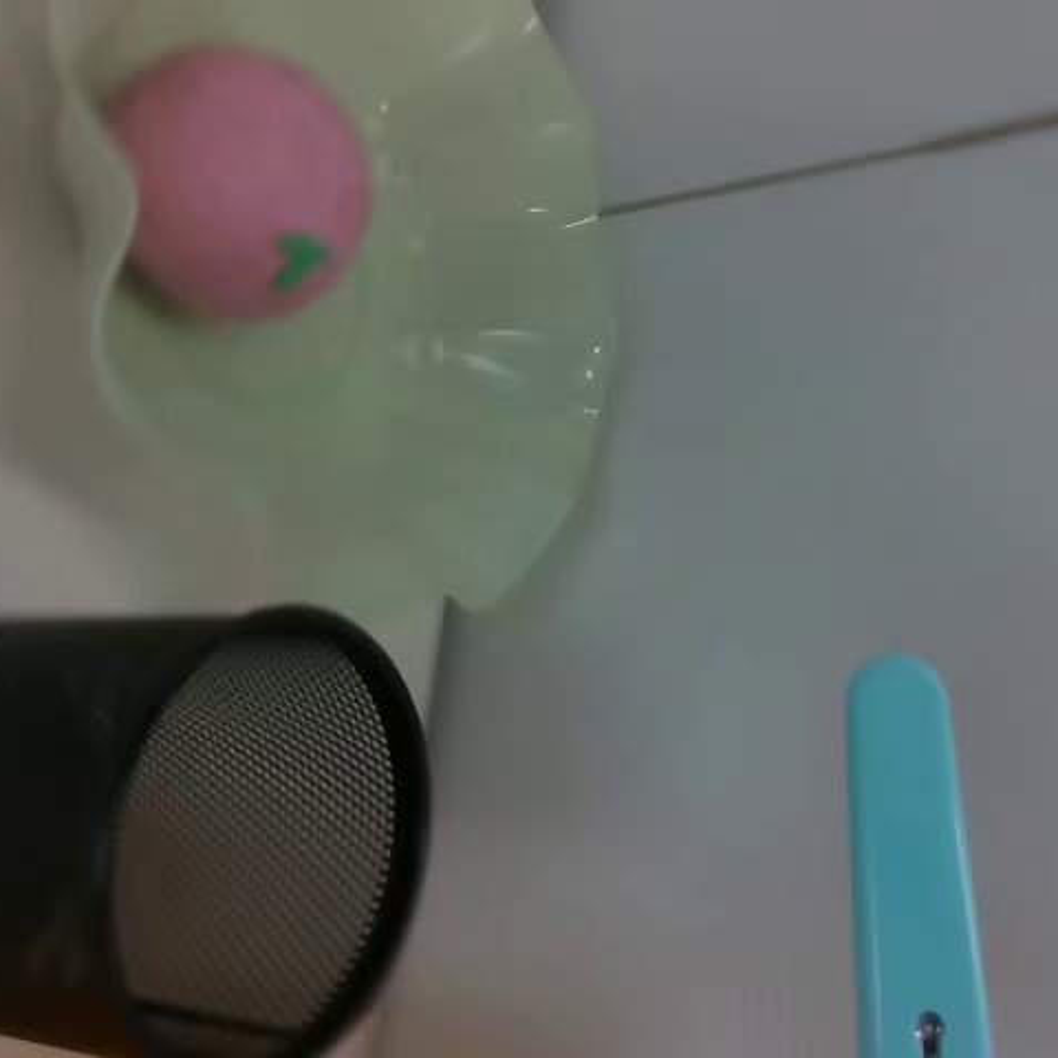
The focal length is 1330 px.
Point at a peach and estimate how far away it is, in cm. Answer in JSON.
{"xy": [236, 181], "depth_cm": 31.0}
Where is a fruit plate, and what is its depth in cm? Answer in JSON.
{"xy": [455, 417], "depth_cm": 41.9}
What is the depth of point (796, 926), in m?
0.372
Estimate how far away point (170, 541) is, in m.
0.349
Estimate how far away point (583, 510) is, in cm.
45.0
